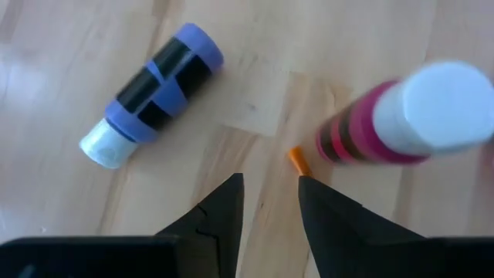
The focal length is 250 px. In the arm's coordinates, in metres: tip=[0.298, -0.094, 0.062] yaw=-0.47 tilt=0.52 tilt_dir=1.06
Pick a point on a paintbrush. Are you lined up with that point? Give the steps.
Paintbrush: pixel (299, 161)
Spot straight below the gripper: (263, 184)
Gap right in the picture ≈ 0.024 m
Gap up in the picture ≈ 0.015 m
Picture right, in the arm's axes = (cos(yaw), sin(yaw)) = (cos(-0.47), sin(-0.47)) = (0.892, -0.453)
Picture up, in the arm's axes = (-sin(yaw), cos(yaw)) = (0.453, 0.892)
Move = gap right × picture right + gap up × picture up = 0.024 × (0.892, -0.453) + 0.015 × (0.453, 0.892) = (0.028, 0.003) m
Target = tip + move = (0.298, -0.094) + (0.028, 0.003) = (0.326, -0.091) m
Distance to move = √(0.028² + 0.003²) = 0.028 m
Lined up (within 0.02 m)? 0.028 ≥ 0.02, so no
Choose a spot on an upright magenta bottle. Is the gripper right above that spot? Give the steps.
Upright magenta bottle: pixel (410, 116)
Spot straight below the gripper: (263, 184)
Gap right in the picture ≈ 0.035 m
Gap up in the picture ≈ 0.020 m
Picture right, in the arm's axes = (cos(yaw), sin(yaw)) = (cos(-0.47), sin(-0.47)) = (0.892, -0.453)
Picture up, in the arm's axes = (-sin(yaw), cos(yaw)) = (0.453, 0.892)
Move = gap right × picture right + gap up × picture up = 0.035 × (0.892, -0.453) + 0.020 × (0.453, 0.892) = (0.040, 0.002) m
Target = tip + move = (0.298, -0.094) + (0.040, 0.002) = (0.338, -0.092) m
Distance to move = √(0.040² + 0.002²) = 0.040 m
Lined up (within 0.02 m)? 0.040 ≥ 0.02, so no
